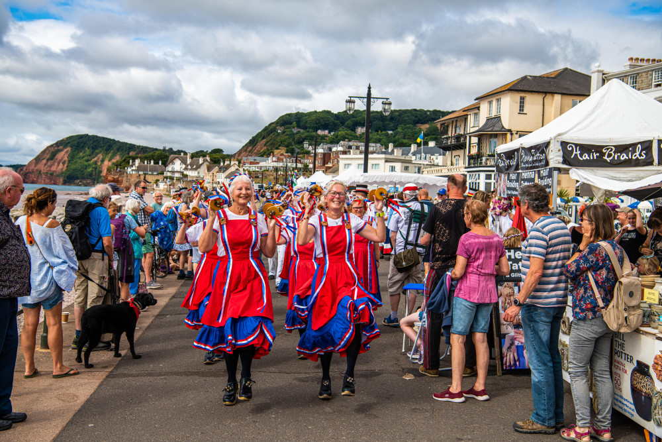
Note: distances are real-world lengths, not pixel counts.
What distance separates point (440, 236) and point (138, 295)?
12.4 ft

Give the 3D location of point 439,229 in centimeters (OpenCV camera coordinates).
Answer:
(119, 9, 540)

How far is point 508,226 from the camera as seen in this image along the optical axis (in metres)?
8.98

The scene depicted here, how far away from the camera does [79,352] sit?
5.50 metres

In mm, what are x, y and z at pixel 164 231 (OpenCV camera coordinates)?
(-3772, 240, 11203)

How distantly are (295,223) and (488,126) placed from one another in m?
42.9

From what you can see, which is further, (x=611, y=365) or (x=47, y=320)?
(x=47, y=320)

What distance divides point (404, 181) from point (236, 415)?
14.1m

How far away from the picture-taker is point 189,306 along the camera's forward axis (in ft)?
15.6

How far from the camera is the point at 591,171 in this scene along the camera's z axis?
7125mm

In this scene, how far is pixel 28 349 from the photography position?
16.1ft

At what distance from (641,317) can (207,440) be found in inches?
131

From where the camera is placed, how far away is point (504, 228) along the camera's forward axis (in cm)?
904

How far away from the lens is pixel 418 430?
12.9 ft

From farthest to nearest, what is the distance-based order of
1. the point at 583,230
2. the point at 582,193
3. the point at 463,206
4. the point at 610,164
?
the point at 582,193 > the point at 610,164 > the point at 463,206 > the point at 583,230

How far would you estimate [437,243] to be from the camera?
5.39 meters

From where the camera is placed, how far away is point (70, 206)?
227 inches

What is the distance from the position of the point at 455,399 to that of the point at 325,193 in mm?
2258

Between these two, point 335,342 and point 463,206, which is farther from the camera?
point 463,206

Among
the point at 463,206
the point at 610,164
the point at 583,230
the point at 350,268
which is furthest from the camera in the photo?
the point at 610,164

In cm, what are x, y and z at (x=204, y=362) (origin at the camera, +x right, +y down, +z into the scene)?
(-143, 161, 562)

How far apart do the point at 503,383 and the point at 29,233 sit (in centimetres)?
499

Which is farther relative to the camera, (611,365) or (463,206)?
(463,206)
